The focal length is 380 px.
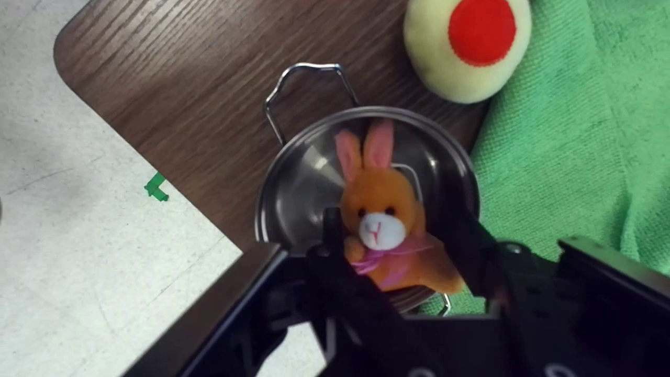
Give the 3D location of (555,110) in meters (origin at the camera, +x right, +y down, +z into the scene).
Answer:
(0.101, -0.036, 0.176)

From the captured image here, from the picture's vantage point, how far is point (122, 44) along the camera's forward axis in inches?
6.52

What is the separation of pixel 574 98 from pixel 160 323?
42.85 inches

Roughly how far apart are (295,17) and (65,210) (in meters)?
0.963

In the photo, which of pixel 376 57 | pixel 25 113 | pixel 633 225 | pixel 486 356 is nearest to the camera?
pixel 486 356

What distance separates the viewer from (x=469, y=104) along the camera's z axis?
0.603ft

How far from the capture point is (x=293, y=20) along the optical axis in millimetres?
168

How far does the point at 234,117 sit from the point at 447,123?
0.102m

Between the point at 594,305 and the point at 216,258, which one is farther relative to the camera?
the point at 216,258

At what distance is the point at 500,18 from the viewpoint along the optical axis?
0.464 feet

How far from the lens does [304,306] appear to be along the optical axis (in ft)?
0.384

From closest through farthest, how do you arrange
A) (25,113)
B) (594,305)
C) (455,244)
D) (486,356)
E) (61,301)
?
(486,356), (594,305), (455,244), (25,113), (61,301)

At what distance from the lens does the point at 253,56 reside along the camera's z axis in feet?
0.562

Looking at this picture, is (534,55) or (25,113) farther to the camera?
(25,113)

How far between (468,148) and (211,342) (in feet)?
0.499

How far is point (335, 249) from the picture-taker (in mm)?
125

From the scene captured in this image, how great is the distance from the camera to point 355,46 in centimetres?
17.3

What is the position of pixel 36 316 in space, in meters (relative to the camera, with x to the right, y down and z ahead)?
(-0.764, 0.324, 0.983)

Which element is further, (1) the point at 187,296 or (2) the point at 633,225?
(1) the point at 187,296

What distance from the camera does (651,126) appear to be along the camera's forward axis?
18.7 centimetres

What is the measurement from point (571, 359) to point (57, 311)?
1.215m

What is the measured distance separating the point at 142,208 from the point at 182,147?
82.6 centimetres

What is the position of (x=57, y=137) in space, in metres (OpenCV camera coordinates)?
(-0.610, -0.114, 0.843)
